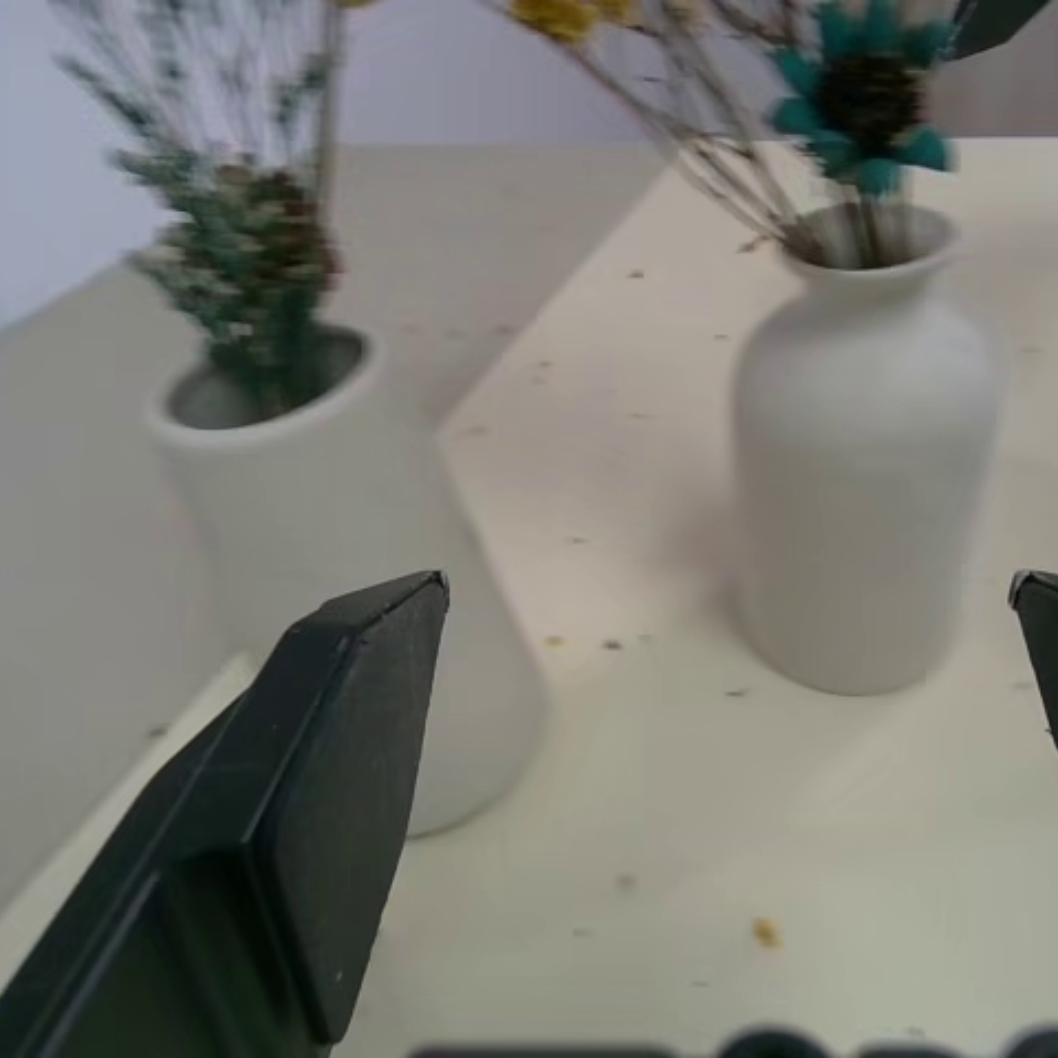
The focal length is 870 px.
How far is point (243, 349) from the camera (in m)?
0.197
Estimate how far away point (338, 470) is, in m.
0.186
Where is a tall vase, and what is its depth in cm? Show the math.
Position in the image: (867, 395)
Endpoints: (735, 450), (988, 450)
Span in the image = 988 - 735 = 253 px
True span ≈ 6.7 cm
Distance = focal length × true span / span in the image = 870 × 6.7 / 253 = 23.0 cm
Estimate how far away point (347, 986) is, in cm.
7.1
